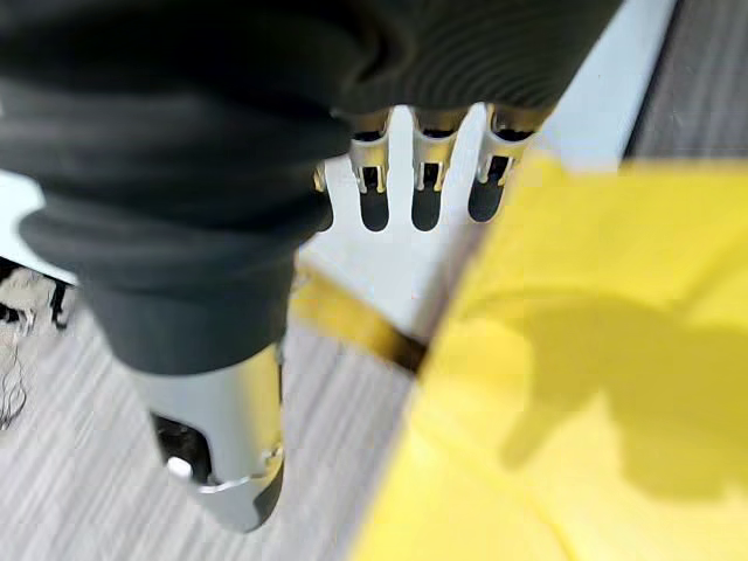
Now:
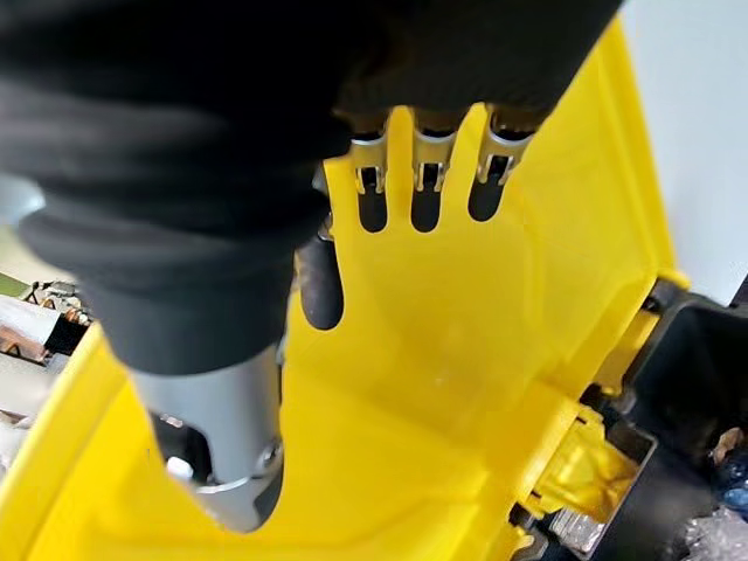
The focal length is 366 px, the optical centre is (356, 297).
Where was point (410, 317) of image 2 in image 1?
hidden
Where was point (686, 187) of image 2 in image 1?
[451, 219]
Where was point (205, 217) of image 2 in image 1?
on the gripper
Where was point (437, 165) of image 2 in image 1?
on the gripper
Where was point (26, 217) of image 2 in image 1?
on the gripper
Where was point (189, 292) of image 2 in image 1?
on the gripper
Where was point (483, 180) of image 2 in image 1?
on the gripper
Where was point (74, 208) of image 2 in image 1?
on the gripper
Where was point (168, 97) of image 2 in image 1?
on the gripper
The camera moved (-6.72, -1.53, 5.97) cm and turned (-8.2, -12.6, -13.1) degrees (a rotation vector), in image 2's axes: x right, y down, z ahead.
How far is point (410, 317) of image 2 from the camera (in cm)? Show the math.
Match in image 1: hidden, so can't triangulate
Depth ≈ 21.1 cm
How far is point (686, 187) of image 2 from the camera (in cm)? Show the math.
Match in image 1: (451, 219)
Lens distortion: small
With the camera's turn undone = (451, 219) rotated by (8.2, 12.6, 13.1) degrees = (574, 189)
Shift in x = 574 − 686 = -112 px
Pixels from centre = 574 − 356 = 218 px
Depth = (focal length × move right − pixels from centre × move ahead) / shift = (366 × (-6.72) − 218 × 5.97) / (-112) = (-2459.52 − 1301.46) / (-112) = -3760.98 / (-112) = 33.6 cm
